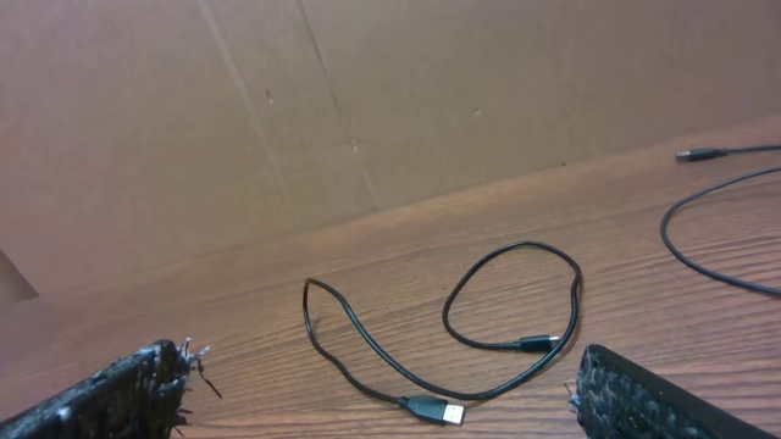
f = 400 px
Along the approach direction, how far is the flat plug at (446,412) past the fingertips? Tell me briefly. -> 0.129 m in the pointing direction.
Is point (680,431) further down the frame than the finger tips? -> Yes.
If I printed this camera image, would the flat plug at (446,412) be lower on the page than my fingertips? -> Yes.
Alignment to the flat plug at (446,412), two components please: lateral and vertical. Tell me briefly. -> It needs 0.042 m to the right and 0.175 m down.
